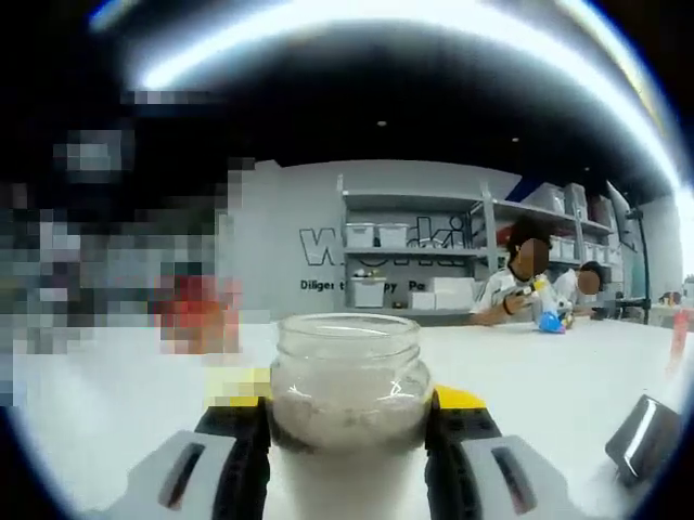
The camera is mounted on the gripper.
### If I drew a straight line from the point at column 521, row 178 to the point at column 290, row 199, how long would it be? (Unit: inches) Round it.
That's roughly 134 inches.

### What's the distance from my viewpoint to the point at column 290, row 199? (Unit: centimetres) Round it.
The point at column 290, row 199 sits about 281 centimetres away.

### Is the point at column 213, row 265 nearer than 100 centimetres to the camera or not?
no

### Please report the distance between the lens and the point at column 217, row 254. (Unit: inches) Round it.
Around 103 inches.

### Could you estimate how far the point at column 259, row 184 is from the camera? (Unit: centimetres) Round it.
The camera is 261 centimetres from the point at column 259, row 184.

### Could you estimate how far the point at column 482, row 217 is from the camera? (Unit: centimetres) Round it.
That's 241 centimetres.

